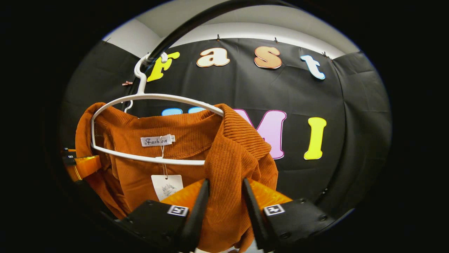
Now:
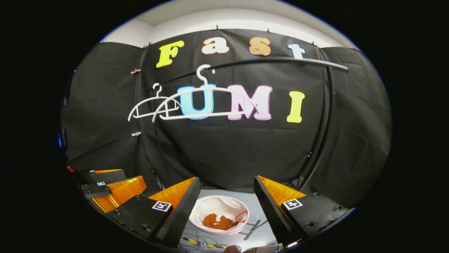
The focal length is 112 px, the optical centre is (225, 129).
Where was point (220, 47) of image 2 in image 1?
[219, 58]
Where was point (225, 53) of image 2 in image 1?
[224, 66]
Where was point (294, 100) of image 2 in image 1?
[314, 130]
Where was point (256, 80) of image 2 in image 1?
[265, 103]
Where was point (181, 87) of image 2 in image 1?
[166, 108]
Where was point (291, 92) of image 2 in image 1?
[310, 119]
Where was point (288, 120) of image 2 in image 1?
[306, 157]
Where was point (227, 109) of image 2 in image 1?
hidden
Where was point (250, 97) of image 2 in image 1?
[256, 127]
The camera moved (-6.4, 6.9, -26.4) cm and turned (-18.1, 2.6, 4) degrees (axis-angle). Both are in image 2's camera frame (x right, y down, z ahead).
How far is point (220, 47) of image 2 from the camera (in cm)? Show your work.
In image 1: (219, 58)
Lens distortion: too large to triangulate
Depth ≈ 70.6 cm
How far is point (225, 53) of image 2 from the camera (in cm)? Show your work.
In image 1: (224, 66)
Lens distortion: too large to triangulate
Depth ≈ 72.6 cm
